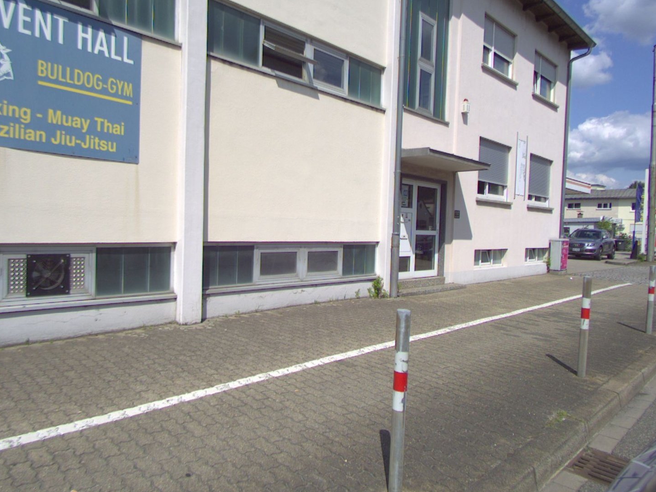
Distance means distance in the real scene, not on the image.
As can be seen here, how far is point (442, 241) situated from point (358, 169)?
3450 millimetres

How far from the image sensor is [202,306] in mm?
5950

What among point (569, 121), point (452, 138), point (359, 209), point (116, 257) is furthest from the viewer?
point (569, 121)

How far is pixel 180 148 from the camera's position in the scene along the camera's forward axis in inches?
219

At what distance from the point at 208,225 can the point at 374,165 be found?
12.3ft

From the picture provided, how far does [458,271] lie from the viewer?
36.3ft

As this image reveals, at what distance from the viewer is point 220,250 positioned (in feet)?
20.3

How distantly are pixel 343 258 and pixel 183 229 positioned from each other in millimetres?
3312

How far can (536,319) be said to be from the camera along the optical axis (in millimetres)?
7386

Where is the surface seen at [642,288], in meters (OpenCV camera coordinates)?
(7.84, 1.03, 12.23)

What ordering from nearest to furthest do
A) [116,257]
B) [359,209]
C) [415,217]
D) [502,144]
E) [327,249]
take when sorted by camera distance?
[116,257] → [327,249] → [359,209] → [415,217] → [502,144]

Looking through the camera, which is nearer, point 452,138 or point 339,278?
point 339,278

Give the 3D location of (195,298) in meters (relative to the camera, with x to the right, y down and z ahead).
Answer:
(-1.72, 0.66, 5.74)

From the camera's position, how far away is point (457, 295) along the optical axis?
9.33m

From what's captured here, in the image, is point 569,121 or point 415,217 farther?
point 569,121

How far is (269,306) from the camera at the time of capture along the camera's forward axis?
6841 millimetres

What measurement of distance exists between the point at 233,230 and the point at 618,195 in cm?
8381

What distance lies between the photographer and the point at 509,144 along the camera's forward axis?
12.9 metres

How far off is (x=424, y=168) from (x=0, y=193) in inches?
309

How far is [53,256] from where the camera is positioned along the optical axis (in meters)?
4.60

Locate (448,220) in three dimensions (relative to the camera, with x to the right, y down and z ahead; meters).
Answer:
(2.73, -0.58, 10.70)

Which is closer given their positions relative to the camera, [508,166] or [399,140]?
[399,140]

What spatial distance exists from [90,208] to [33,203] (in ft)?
1.91
